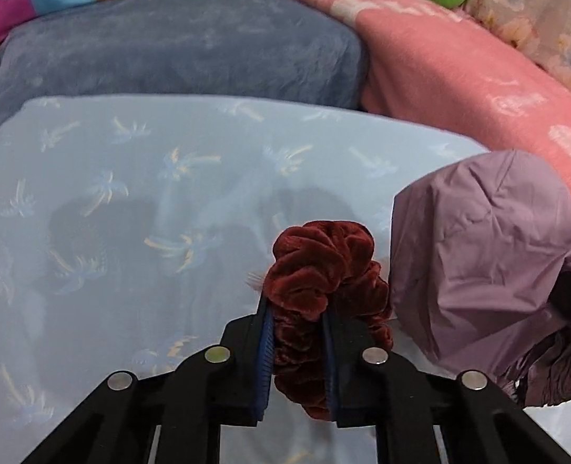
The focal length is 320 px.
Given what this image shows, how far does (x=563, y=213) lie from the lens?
103mm

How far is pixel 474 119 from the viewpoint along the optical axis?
428 mm

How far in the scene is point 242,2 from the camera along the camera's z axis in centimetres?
59.4

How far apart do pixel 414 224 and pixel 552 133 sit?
0.52 m

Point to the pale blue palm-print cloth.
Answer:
[92,235]

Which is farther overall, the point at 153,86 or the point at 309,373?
the point at 153,86

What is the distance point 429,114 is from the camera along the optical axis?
1.661 ft

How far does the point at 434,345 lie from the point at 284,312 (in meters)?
0.07

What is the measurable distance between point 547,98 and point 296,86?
1.931 ft

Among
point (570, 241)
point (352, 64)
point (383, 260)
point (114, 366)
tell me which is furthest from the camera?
point (352, 64)

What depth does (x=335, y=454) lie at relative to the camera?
16.5 centimetres

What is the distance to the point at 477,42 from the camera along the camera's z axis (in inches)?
23.83

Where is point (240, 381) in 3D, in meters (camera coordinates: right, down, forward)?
(-0.012, 0.038, 0.075)

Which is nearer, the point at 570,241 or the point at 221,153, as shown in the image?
the point at 570,241

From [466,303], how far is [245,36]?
1.783ft

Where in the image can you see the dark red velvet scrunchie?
(323,282)

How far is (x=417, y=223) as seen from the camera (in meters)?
0.13

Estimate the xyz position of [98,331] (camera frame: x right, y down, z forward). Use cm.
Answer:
(-12.5, 6.8, 18.3)

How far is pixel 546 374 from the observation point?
107 mm
